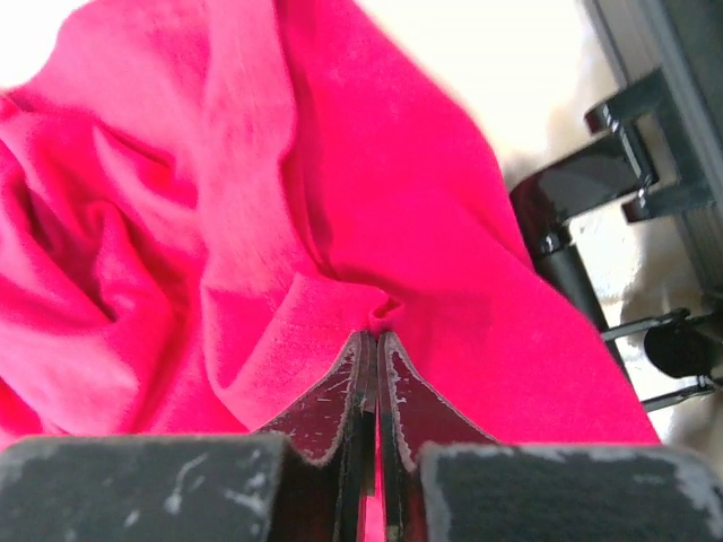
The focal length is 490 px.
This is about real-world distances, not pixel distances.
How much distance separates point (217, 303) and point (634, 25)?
14.6cm

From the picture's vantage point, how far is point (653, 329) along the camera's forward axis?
147 mm

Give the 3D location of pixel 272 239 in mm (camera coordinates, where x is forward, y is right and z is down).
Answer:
(160, -28, -10)

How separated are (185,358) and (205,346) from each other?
1.3 cm

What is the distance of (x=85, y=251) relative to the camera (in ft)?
0.62

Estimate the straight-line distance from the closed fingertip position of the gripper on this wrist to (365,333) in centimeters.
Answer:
1.0

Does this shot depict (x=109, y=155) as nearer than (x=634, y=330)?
No

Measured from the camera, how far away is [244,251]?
0.534 feet

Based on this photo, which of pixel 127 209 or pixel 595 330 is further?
pixel 127 209

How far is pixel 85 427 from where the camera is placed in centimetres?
17.1

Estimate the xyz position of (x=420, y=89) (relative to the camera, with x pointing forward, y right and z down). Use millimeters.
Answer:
(169, 21, -63)

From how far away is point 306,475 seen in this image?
1.60 inches

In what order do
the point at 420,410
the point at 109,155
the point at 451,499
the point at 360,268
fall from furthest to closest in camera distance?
the point at 109,155, the point at 360,268, the point at 420,410, the point at 451,499

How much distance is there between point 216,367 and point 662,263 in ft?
0.51

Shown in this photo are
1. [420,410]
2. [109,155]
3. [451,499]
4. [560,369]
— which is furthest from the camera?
[109,155]

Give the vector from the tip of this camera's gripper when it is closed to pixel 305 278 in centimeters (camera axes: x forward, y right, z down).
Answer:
(0.6, -2.2, -1.9)

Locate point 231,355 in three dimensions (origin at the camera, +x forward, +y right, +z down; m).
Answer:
(0.163, -0.043, 0.028)

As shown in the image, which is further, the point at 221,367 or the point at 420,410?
the point at 221,367

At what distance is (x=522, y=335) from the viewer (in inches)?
5.81

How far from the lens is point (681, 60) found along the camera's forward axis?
0.366ft

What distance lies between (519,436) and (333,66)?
0.14m

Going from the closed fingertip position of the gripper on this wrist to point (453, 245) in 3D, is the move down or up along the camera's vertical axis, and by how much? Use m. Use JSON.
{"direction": "up", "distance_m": 0.030}

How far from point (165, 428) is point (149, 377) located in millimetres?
18

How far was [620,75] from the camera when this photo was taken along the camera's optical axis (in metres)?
0.15

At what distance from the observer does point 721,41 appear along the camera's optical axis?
0.357 ft

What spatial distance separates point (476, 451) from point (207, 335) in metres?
0.15

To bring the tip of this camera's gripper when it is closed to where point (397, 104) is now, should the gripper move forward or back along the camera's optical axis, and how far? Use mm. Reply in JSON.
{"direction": "forward", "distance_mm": 21}
